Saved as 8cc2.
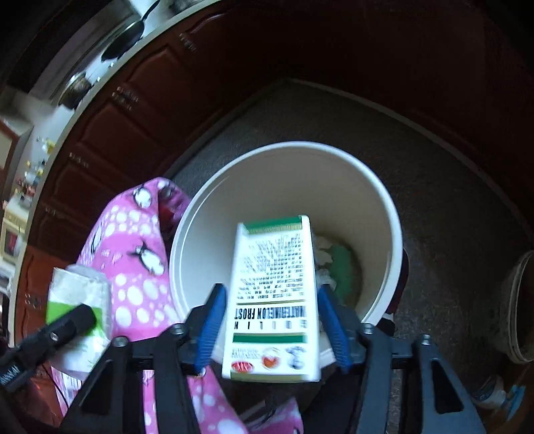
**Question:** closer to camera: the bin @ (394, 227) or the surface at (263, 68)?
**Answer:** the bin @ (394, 227)

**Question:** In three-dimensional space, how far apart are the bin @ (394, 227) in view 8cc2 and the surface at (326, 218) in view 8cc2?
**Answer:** 194 mm

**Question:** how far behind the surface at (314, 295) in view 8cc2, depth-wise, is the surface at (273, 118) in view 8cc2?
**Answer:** 905 mm

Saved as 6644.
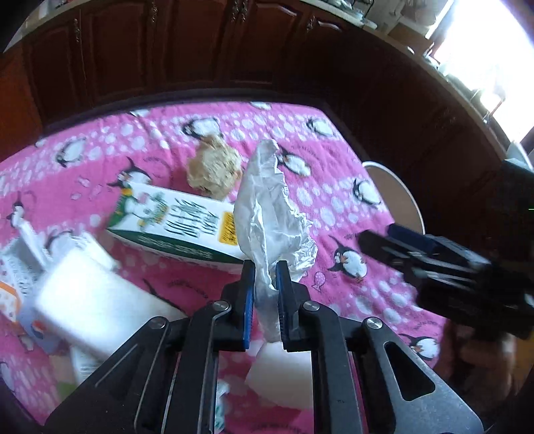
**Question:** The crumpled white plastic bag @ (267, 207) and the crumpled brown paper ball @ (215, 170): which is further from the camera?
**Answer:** the crumpled brown paper ball

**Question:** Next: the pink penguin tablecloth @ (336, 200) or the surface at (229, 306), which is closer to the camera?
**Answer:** the surface at (229, 306)

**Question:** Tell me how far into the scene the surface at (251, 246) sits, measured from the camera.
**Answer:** 117 mm

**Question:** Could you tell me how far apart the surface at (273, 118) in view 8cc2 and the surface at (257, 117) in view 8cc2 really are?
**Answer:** 115 mm

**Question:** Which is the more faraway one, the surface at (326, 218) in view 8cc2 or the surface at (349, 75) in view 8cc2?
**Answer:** the surface at (349, 75) in view 8cc2

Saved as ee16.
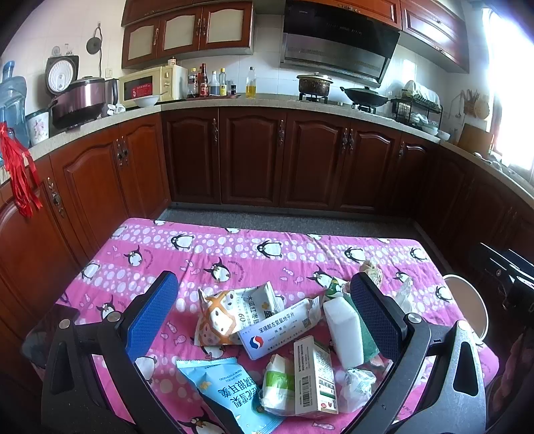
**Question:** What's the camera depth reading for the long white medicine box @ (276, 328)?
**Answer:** 252 mm

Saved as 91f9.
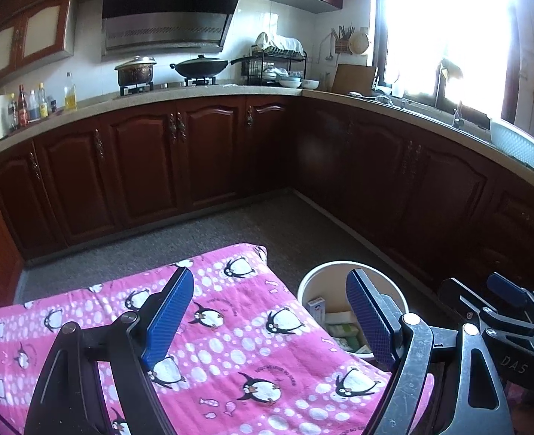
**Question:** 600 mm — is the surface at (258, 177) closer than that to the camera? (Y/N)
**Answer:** N

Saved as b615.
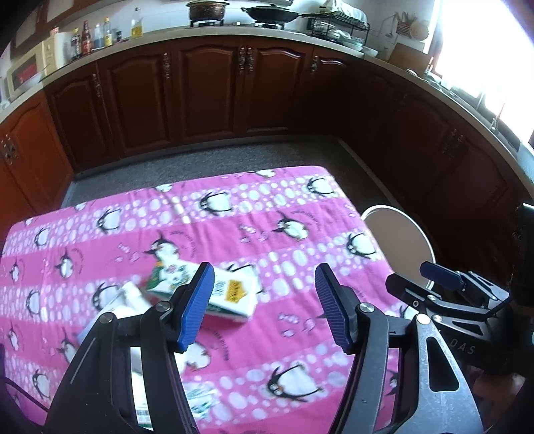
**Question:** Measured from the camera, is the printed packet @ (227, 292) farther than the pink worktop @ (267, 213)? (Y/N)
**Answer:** N

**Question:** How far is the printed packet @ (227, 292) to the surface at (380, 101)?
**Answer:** 1393 mm

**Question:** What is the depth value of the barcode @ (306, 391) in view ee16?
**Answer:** 156 mm

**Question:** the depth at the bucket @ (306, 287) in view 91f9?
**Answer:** 512 mm

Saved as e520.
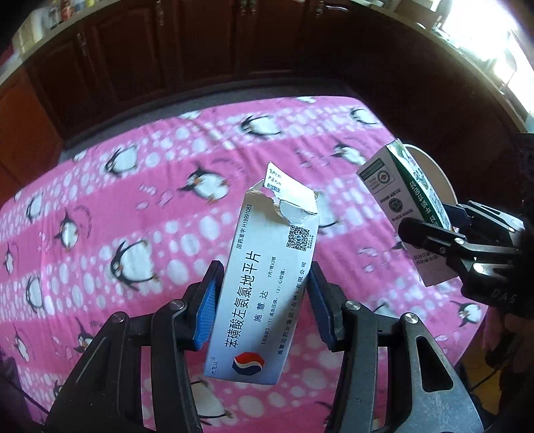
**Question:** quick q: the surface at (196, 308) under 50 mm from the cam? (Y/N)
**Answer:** N

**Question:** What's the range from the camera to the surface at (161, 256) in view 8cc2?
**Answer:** 255 mm

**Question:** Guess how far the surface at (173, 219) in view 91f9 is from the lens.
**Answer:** 1356 mm

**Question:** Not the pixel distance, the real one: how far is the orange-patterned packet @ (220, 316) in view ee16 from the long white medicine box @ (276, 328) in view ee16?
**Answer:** 79 mm

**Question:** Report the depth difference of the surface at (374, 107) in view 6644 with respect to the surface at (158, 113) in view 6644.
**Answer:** 780 mm

